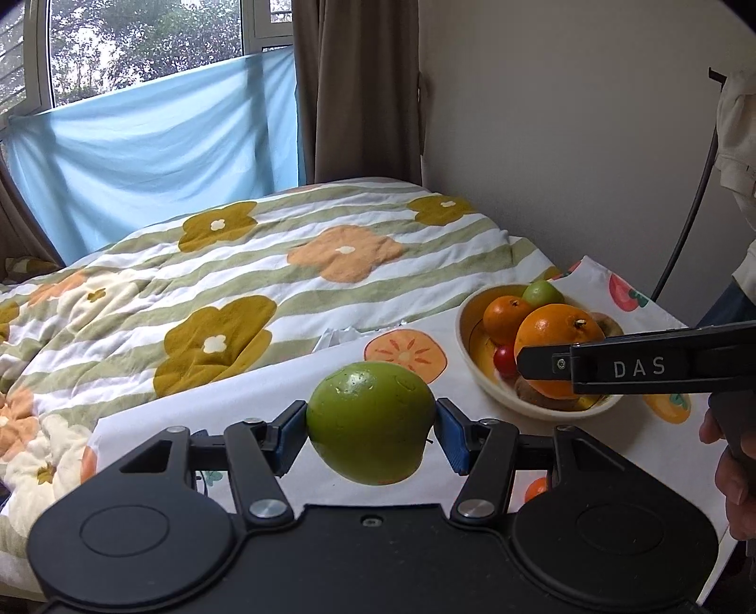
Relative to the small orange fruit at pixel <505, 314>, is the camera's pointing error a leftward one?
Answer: Yes.
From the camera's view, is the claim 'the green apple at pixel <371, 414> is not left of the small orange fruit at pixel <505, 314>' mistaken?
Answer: Yes.
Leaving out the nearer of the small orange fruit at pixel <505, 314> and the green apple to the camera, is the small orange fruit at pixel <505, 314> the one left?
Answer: Yes.
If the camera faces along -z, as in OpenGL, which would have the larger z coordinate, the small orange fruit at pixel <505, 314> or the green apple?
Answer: The green apple.
